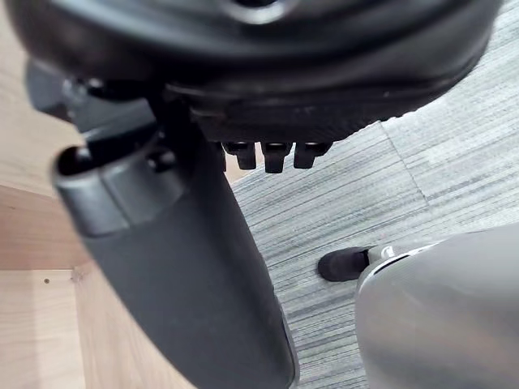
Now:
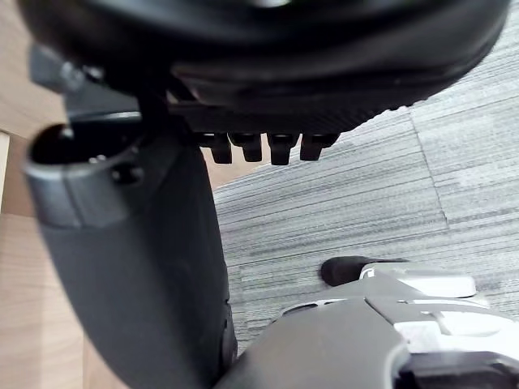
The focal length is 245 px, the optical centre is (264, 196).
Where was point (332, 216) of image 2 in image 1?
[318, 214]
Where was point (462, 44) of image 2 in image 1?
on the gripper
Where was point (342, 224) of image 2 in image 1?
[329, 219]
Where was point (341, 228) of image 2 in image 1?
[329, 223]
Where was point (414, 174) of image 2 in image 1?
[386, 161]
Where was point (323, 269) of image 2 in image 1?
[320, 267]
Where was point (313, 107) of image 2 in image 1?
on the gripper
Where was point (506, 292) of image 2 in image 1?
hidden
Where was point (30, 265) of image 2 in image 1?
[18, 320]
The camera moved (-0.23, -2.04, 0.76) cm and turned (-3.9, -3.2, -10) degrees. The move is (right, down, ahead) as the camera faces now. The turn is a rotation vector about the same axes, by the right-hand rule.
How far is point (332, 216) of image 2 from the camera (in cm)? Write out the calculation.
Same point in image 1: (318, 214)
Lens distortion: small
Corrected for the turn = (318, 214) rotated by (3.9, 3.2, 10) degrees = (330, 208)
Parallax in y = 208 - 216 = -8 px, too small to triangulate
Depth: about 62.3 cm
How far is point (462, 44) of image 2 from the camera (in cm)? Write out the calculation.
Same point in image 1: it moves with the camera, so can't triangulate
Depth: about 4.6 cm
